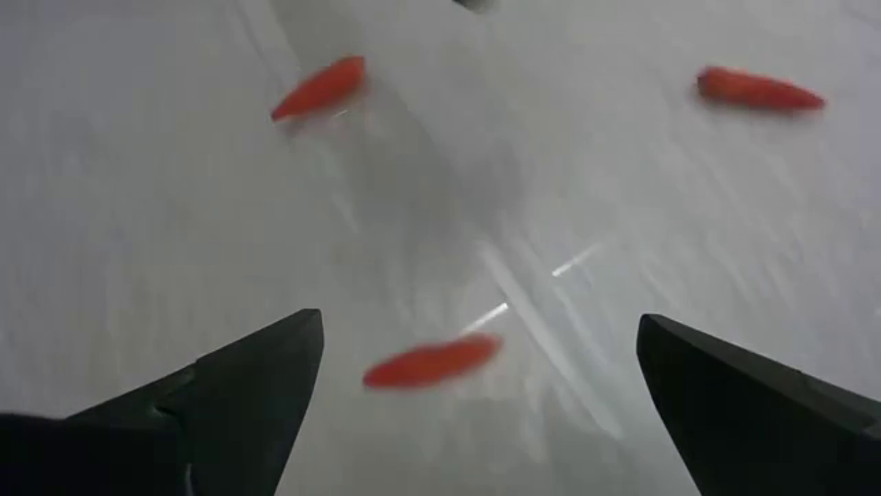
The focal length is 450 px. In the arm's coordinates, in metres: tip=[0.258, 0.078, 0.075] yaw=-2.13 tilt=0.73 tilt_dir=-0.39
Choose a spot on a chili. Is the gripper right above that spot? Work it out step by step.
Chili: at (432, 361)
Spot straight below the gripper: (497, 364)
Gap right in the image ~ -0.028 m
Gap up in the image ~ 0.001 m
Image right, in the arm's axes = (cos(yaw), sin(yaw)) = (cos(-2.13), sin(-2.13)) = (-0.531, -0.848)
Image up, in the arm's axes = (-sin(yaw), cos(yaw)) = (0.848, -0.531)
Move = gap right * image right + gap up * image up = -0.028 * (-0.531, -0.848) + 0.001 * (0.848, -0.531) = (0.016, 0.023) m
Goal = tip + move = (0.258, 0.078) + (0.016, 0.023) = (0.274, 0.101) m
Distance to move = sqrt(0.016**2 + 0.023**2) = 0.028 m
Lined up (within 0.02 m)? 0.028 >= 0.02, so no
